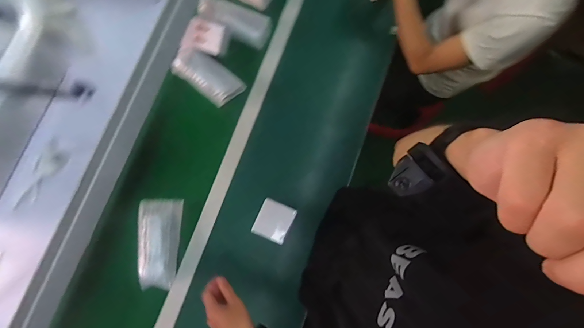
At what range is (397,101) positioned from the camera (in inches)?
44.25

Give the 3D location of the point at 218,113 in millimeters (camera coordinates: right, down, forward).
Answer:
(-200, -138, 794)

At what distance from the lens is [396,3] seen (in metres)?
0.774

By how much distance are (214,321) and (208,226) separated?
28.7 centimetres

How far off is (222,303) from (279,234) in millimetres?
161

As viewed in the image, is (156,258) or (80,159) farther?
(156,258)

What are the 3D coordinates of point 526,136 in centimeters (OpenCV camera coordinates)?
(10.9, -1.3, 13.6)

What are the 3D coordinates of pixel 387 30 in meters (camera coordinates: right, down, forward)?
(0.267, -0.376, 0.820)

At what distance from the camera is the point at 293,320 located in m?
0.750

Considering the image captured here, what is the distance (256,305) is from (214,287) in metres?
0.234

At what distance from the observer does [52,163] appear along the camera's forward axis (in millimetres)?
304

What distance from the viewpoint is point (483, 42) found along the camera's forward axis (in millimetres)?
697

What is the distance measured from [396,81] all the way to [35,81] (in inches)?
40.42

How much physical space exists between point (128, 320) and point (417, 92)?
3.906ft

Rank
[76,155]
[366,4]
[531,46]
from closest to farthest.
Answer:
[76,155], [531,46], [366,4]

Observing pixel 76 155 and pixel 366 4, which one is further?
pixel 366 4

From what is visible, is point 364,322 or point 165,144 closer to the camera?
point 364,322

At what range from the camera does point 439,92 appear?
1.006 metres

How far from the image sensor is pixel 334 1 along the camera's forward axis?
845 millimetres

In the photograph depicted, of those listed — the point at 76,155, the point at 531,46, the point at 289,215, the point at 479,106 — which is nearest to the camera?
the point at 76,155

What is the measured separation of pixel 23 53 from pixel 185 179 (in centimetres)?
53.3

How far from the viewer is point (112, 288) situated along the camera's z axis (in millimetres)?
821

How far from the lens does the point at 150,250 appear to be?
27.08 inches
